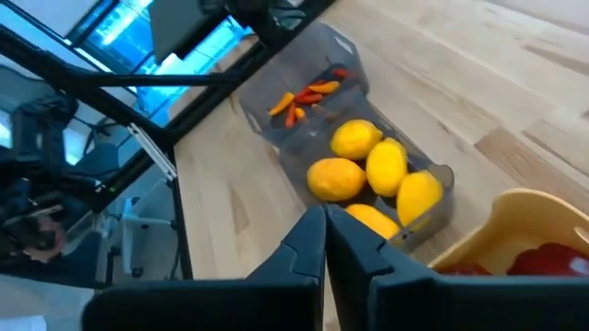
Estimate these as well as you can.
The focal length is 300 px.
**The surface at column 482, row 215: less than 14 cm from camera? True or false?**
false

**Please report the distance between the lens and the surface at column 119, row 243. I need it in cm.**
The camera is separated from the surface at column 119, row 243 by 212.3 cm.

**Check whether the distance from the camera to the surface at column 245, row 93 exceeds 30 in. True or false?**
false

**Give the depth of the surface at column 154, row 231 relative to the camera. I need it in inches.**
The surface at column 154, row 231 is at a depth of 78.9 in.

